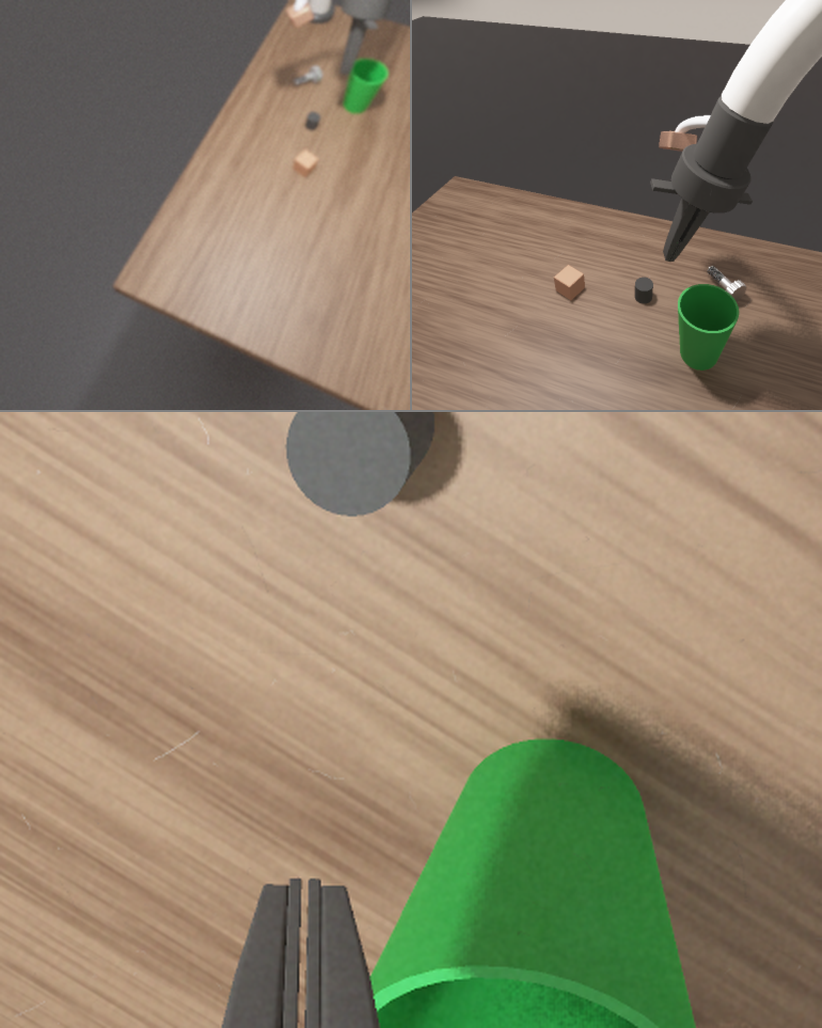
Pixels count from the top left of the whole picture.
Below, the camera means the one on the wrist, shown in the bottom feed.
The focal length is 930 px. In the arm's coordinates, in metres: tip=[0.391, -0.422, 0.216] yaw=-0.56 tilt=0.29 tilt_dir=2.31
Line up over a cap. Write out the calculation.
Cap: at (361, 440)
Going straight down, the gripper lands at: (445, 592)
Gap right in the image: about -0.018 m
Gap up in the image: about 0.048 m
Image right, in the arm's axes = (cos(yaw), sin(yaw)) = (cos(-0.56), sin(-0.56)) = (0.847, -0.531)
Image up, in the arm's axes = (-sin(yaw), cos(yaw)) = (0.531, 0.847)
Move = gap right * image right + gap up * image up = -0.018 * (0.847, -0.531) + 0.048 * (0.531, 0.847) = (0.010, 0.050) m
Target = tip + move = (0.391, -0.422) + (0.010, 0.050) = (0.401, -0.372) m
Distance to move = sqrt(0.010^2 + 0.050^2) = 0.051 m
Lined up before moving (within 0.02 m)? 0.051 >= 0.02, so no
